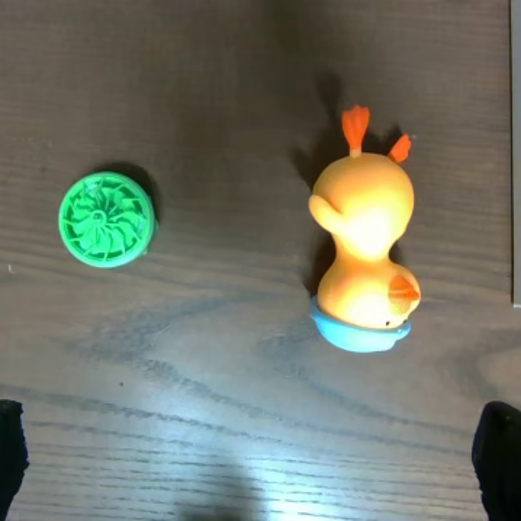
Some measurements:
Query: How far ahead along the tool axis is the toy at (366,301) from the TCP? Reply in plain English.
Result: The approach-axis offset between the TCP and the toy at (366,301) is 13.0 cm.
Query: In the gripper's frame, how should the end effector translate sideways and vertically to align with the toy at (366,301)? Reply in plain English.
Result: The in-plane displacement from the gripper axis to the toy at (366,301) amounts to 6.1 cm to the right and 4.8 cm down.
